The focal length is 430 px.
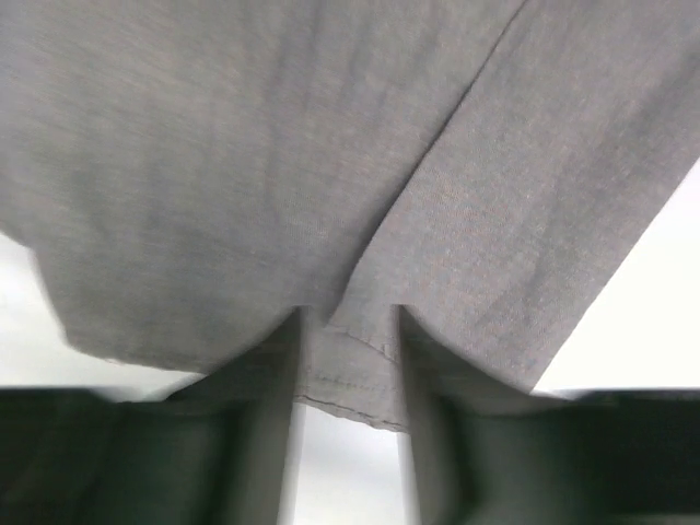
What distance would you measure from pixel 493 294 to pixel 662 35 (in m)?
0.105

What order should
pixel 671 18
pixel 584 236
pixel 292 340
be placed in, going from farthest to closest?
pixel 584 236, pixel 671 18, pixel 292 340

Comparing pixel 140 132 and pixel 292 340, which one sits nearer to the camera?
pixel 292 340

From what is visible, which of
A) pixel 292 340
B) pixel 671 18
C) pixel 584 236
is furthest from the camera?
pixel 584 236

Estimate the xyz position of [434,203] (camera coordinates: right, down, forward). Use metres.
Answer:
(0.032, -0.020, 0.165)

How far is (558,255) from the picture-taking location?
16.8 cm

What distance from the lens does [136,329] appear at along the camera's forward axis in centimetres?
16.9

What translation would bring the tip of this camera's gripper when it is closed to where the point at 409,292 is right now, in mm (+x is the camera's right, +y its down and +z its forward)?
(26, -2, 31)

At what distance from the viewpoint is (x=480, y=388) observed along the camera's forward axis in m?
0.076

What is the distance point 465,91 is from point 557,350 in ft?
0.382

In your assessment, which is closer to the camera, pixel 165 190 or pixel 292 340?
pixel 292 340

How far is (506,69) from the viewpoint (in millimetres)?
146

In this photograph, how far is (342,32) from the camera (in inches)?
5.72

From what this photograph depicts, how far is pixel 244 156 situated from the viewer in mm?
163

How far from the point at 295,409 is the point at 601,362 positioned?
149 mm

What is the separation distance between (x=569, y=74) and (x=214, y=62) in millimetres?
124

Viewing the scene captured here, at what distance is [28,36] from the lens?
14.3 cm

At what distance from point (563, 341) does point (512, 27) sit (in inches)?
4.99

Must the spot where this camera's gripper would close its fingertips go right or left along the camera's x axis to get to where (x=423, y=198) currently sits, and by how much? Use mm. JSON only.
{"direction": "right", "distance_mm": 29}

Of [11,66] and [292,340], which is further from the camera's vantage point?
[11,66]

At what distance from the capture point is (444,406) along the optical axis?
68 mm

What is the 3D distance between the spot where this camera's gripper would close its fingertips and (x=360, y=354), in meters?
0.053

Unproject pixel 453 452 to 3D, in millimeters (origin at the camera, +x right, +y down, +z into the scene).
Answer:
(15, 30, 63)

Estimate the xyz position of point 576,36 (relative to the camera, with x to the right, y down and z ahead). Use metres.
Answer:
(0.075, -0.073, 0.140)

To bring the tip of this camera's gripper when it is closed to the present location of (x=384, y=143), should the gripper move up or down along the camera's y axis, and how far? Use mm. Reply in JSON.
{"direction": "up", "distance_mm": 60}

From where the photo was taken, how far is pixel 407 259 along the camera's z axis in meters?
0.174

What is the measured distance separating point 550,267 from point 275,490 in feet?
0.441
